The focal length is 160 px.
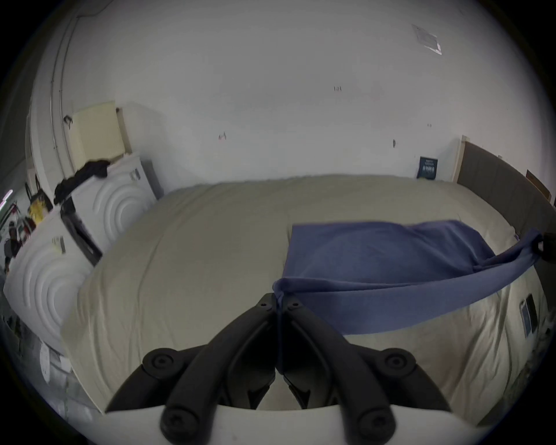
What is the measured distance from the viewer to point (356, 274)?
1.024 feet

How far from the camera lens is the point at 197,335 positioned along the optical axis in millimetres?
248

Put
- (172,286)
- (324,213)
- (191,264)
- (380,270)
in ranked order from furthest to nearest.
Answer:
(324,213), (191,264), (172,286), (380,270)

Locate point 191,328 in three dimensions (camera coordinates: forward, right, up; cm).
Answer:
(26.1, -17.6, -21.4)

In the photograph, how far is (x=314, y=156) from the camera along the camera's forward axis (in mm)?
846

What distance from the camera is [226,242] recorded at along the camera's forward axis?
46.6 cm

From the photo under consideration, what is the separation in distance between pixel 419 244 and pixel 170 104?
134.8 centimetres

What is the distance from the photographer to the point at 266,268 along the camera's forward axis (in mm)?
377

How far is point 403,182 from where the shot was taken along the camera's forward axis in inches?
26.72

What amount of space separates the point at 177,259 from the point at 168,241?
0.12 metres

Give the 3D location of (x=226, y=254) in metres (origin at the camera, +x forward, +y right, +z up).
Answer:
(0.426, -0.141, -0.084)

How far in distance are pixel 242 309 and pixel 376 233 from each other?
386mm

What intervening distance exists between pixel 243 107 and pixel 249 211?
0.59m

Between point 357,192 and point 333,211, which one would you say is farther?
point 357,192

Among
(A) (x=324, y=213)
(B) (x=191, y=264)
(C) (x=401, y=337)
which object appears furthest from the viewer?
(A) (x=324, y=213)

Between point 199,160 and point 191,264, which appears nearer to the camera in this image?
point 191,264

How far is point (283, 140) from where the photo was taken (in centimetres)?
81.4

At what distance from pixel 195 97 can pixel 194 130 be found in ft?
0.68

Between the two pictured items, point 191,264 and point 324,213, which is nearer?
point 191,264

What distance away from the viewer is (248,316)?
0.265 ft

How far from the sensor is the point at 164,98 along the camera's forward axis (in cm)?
66.2

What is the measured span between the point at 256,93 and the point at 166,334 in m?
1.00

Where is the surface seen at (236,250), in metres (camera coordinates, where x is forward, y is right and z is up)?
(0.436, -0.114, -0.074)
